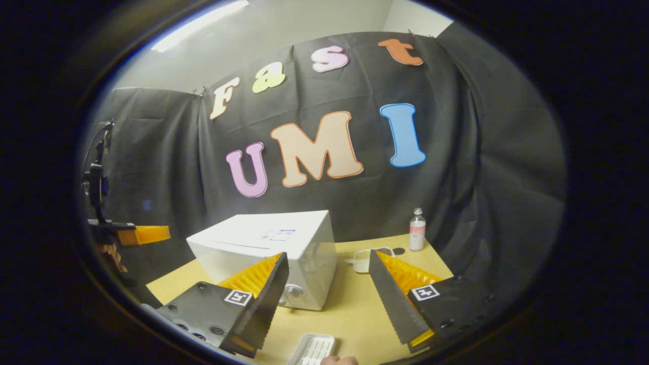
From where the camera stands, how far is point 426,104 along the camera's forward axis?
1.822ft

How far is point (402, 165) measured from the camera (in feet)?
2.130

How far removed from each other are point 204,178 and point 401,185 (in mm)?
1202

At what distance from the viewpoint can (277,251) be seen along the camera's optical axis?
0.307 m

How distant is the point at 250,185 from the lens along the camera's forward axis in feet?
2.736

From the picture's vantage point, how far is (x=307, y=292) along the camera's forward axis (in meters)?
0.299

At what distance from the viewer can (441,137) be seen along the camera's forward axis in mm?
567

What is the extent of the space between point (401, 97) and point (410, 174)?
1.346ft

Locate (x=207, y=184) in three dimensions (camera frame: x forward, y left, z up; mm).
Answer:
(905, 811, 11)

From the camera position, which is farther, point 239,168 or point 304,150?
point 239,168

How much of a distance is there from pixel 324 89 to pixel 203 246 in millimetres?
858

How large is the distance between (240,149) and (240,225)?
530mm

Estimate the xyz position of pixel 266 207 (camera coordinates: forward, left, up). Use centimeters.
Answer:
(83.6, 31.4, -13.4)

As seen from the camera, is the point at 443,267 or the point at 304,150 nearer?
the point at 443,267

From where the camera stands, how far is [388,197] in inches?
27.32

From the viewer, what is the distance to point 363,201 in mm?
720

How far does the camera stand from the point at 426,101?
21.66 inches

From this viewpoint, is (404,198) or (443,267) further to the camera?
(404,198)

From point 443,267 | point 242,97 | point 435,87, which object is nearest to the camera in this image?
point 443,267

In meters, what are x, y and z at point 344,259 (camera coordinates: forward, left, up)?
(0.610, -0.079, -0.349)

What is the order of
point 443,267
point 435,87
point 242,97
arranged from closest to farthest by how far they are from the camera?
point 443,267
point 435,87
point 242,97

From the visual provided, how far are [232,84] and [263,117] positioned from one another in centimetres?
48.5

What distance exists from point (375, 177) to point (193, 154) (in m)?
1.216
